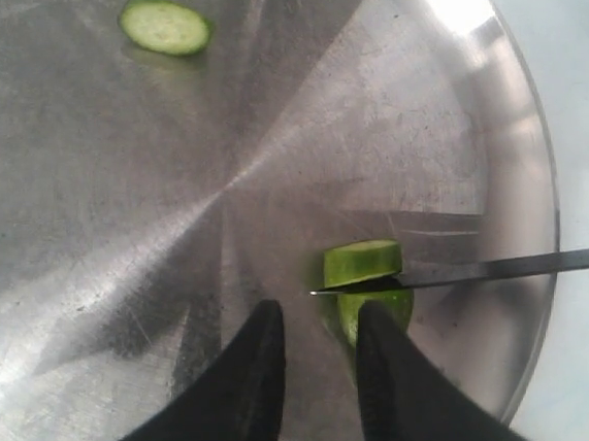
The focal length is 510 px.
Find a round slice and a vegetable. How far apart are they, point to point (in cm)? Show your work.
Round slice: at (354, 262), depth ≈ 15.7 cm
Vegetable: at (162, 25), depth ≈ 15.8 cm
Difference in the image plane ≈ 9.4 cm
Depth difference = 15.8 - 15.7 = 0.1 cm
Total distance = sqrt(difference in the image plane^2 + depth difference^2) = sqrt(9.4^2 + 0.1^2) = 9.4 cm
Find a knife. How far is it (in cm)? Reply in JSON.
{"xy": [588, 257], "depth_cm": 20.9}
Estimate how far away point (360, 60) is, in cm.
19.6
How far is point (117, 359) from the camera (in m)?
0.153
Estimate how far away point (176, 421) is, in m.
0.071
